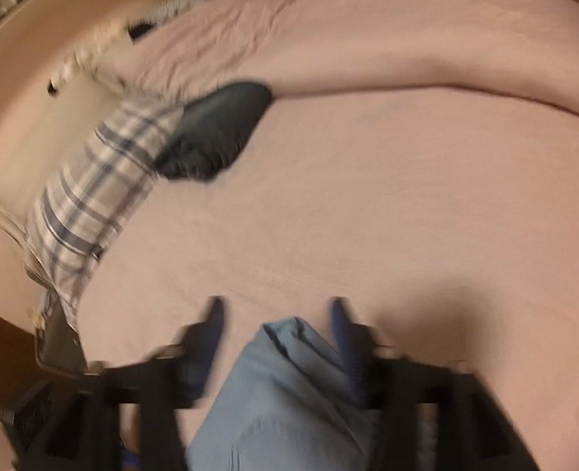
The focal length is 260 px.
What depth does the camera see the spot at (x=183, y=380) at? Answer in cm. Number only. 7.1
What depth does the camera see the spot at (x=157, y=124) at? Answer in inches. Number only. 21.7
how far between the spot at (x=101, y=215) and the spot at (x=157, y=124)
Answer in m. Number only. 0.267
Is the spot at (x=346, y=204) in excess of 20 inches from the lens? No
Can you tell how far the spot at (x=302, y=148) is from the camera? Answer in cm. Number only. 34.9
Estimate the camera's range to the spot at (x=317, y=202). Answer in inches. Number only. 11.2
